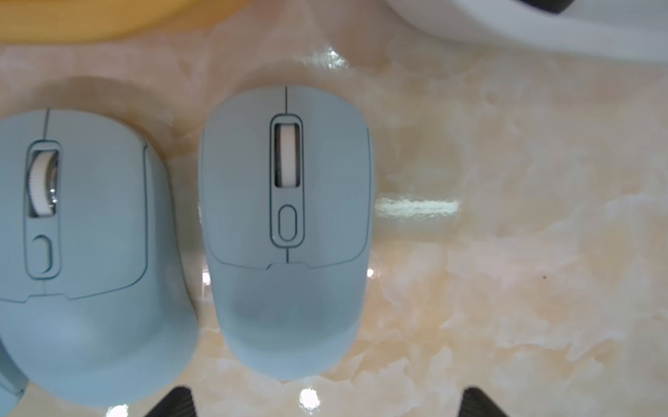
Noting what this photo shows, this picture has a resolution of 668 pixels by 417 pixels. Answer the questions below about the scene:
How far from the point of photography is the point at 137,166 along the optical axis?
0.10 meters

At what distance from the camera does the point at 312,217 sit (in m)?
0.10

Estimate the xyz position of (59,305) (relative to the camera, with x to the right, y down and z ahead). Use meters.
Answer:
(-0.081, 0.027, 0.099)

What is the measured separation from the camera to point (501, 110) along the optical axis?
0.449 ft

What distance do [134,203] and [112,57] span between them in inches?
2.08

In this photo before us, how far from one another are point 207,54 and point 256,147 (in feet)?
0.14

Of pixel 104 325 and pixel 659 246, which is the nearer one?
pixel 104 325

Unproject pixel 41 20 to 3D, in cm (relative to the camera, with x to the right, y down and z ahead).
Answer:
(-5.3, -3.1, 6.2)

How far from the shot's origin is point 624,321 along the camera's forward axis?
0.553ft

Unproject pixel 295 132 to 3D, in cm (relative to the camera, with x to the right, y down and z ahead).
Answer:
(-1.1, -2.1, 10.1)

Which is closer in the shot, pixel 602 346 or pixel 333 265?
pixel 333 265

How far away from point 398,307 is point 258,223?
82mm

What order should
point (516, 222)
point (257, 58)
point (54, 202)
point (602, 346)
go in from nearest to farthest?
point (54, 202), point (257, 58), point (516, 222), point (602, 346)

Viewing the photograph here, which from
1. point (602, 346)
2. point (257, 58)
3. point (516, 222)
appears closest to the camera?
point (257, 58)

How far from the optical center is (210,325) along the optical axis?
146 mm

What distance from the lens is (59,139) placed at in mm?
97

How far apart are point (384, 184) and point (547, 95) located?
7.1 cm

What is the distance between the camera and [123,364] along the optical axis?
0.371 ft

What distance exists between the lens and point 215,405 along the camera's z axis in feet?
0.51

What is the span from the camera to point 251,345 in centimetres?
11.2

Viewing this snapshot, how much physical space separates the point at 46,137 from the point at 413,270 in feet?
0.44

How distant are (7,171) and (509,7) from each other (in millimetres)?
130

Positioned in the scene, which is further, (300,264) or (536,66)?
(536,66)
